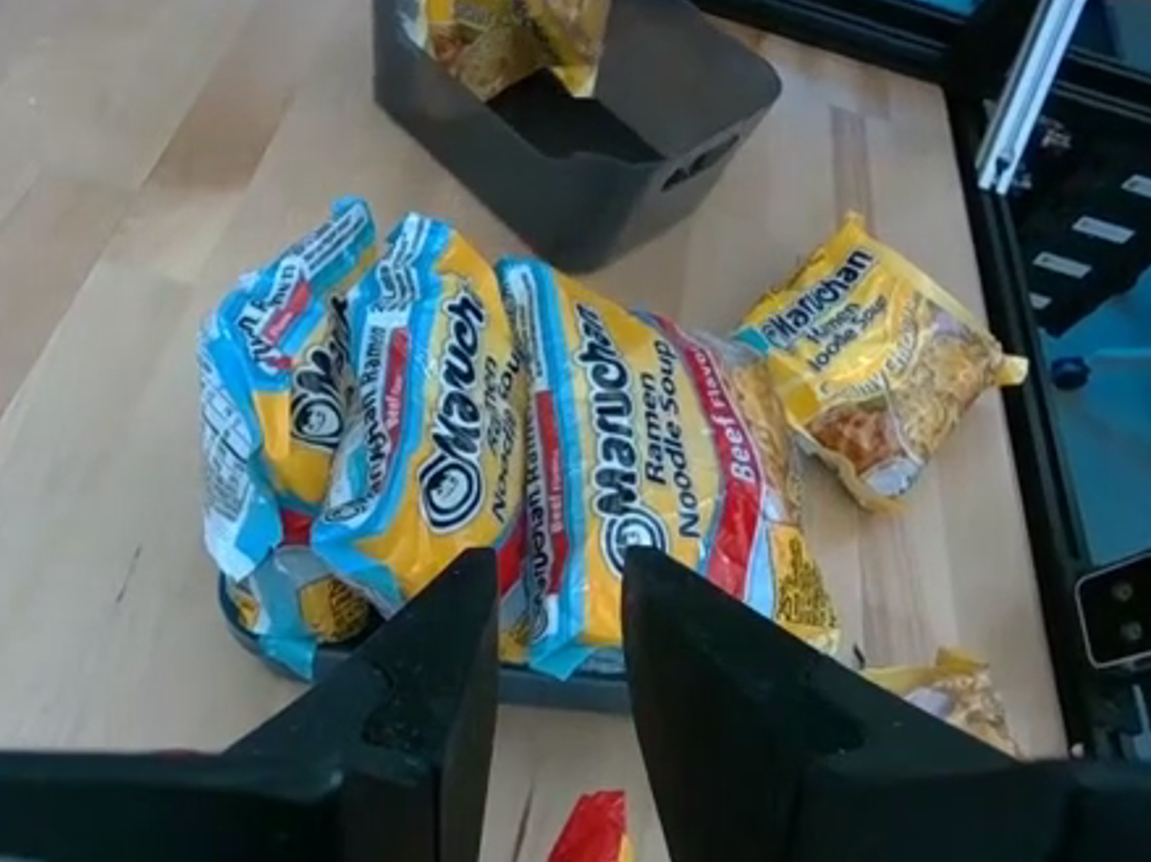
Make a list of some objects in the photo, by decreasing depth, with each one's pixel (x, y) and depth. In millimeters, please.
- ramen noodle packet: [874, 362], 408 mm
- ramen noodle packet: [648, 431], 255 mm
- ramen noodle packet: [276, 389], 230 mm
- ramen noodle packet: [428, 465], 211 mm

